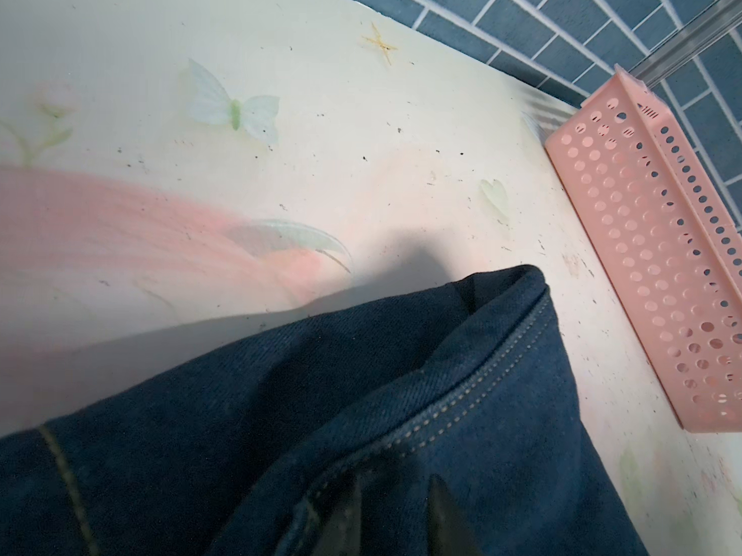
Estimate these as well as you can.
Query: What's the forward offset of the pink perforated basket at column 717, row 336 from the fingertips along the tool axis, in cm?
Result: 18.5 centimeters or so.
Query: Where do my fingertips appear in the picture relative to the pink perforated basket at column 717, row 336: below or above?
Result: In the picture, the fingertips are below the pink perforated basket at column 717, row 336.
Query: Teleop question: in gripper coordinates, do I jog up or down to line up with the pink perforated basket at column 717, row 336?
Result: Move the gripper down.
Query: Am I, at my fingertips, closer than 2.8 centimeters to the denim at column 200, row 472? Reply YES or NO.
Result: NO.
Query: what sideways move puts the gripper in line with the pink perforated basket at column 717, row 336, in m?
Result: My estimate is 0.290 meters right.
